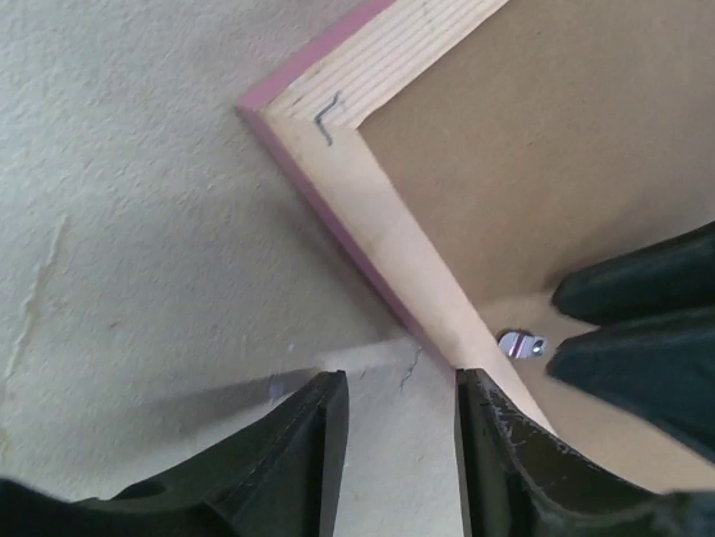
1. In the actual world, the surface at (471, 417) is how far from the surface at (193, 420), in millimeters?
72 millimeters
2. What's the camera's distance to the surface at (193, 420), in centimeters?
14.5 centimeters
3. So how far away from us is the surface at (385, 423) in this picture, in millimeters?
172 millimeters
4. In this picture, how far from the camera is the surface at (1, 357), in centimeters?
12.3 centimeters
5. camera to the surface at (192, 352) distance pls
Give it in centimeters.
13.9 centimeters
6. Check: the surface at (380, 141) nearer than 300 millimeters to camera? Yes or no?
yes
